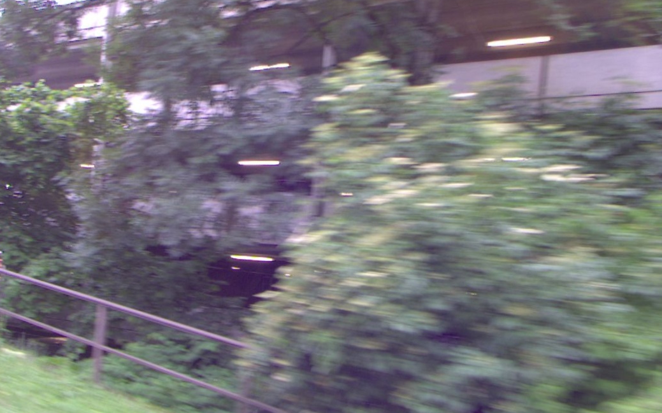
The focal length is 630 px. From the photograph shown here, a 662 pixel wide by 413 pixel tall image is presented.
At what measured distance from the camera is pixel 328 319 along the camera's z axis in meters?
4.90

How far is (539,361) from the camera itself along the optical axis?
165 inches

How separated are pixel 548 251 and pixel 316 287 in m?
1.96

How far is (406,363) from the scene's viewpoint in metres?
4.77

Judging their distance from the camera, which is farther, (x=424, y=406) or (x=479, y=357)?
(x=424, y=406)

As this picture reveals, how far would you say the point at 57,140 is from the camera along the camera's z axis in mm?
11819

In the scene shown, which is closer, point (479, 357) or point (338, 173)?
point (479, 357)

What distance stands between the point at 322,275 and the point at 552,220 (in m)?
1.89

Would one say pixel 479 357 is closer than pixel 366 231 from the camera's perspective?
Yes

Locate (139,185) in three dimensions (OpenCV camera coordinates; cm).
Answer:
(-260, -27, 861)

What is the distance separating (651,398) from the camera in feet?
13.6

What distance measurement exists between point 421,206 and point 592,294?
145cm

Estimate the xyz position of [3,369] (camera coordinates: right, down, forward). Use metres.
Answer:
(-3.75, 1.79, 6.94)

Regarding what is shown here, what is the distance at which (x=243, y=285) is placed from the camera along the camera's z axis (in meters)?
38.3

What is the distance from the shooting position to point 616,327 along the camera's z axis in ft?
14.9

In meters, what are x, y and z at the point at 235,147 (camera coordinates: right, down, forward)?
(-1.24, -0.73, 8.30)

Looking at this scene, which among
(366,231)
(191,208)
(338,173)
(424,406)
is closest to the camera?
(424,406)

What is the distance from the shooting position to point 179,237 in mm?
8059

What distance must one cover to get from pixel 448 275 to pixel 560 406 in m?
1.26

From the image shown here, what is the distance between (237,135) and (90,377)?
3.44m

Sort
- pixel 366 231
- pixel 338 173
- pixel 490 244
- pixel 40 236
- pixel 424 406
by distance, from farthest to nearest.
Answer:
pixel 40 236
pixel 338 173
pixel 366 231
pixel 424 406
pixel 490 244

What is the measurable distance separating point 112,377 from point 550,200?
20.1 feet

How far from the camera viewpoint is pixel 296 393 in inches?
220
